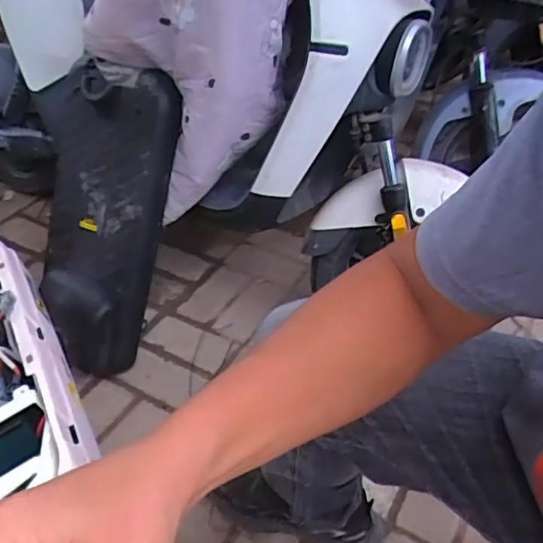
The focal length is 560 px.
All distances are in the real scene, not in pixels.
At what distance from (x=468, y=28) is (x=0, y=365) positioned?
1159 mm

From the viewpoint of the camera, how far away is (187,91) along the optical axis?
877 mm

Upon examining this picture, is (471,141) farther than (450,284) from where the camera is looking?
Yes

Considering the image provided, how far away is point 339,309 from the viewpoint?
0.368 m

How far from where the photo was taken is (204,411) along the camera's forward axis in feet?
0.977

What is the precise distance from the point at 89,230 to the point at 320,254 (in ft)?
1.383

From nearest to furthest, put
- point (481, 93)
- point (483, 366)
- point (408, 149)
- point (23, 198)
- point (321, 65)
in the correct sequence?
1. point (483, 366)
2. point (321, 65)
3. point (481, 93)
4. point (23, 198)
5. point (408, 149)

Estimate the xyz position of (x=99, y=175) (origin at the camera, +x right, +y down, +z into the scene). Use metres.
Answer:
(-0.300, -0.167, 0.982)

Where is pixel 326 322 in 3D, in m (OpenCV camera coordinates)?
(0.035, 0.033, 0.362)

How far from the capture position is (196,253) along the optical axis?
1345 mm

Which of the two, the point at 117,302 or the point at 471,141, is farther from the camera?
the point at 471,141

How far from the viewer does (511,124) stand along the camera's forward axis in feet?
4.038

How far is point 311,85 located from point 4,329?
0.566 m

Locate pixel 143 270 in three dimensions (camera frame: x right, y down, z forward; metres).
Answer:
(-0.237, -0.002, 1.041)

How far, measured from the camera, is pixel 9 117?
1322mm

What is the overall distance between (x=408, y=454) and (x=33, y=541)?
0.339m

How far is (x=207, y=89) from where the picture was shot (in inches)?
32.70

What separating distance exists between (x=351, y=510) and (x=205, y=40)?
67.8 cm

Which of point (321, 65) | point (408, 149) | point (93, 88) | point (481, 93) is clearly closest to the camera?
point (321, 65)

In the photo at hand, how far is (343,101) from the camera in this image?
0.892m

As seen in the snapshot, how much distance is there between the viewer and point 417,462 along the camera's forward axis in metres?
0.486

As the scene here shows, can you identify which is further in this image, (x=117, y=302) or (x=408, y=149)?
(x=408, y=149)

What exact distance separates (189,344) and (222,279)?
201 millimetres
